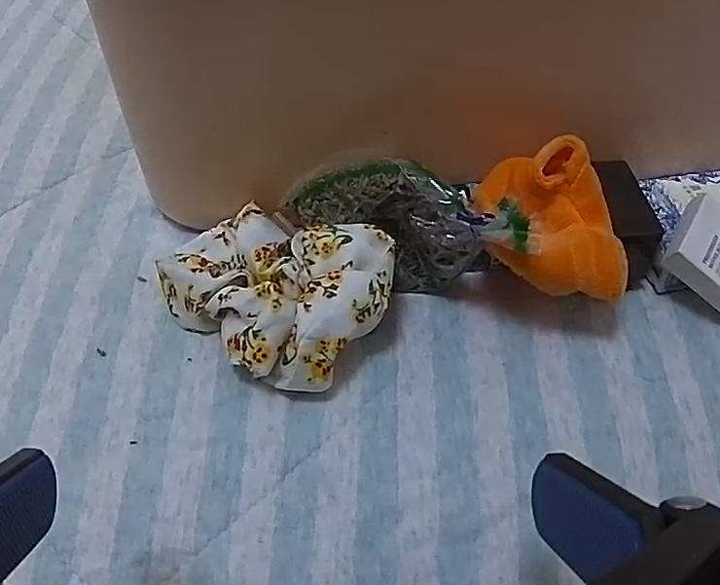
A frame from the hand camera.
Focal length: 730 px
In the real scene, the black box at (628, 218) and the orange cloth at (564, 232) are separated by 1.6 inches, point to point.
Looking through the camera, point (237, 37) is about 8.4 inches away.
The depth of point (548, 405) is 9.2 inches.
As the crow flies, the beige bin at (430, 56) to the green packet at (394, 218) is 2.2 inches.
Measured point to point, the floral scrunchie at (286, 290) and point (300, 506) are 2.8 inches apart.
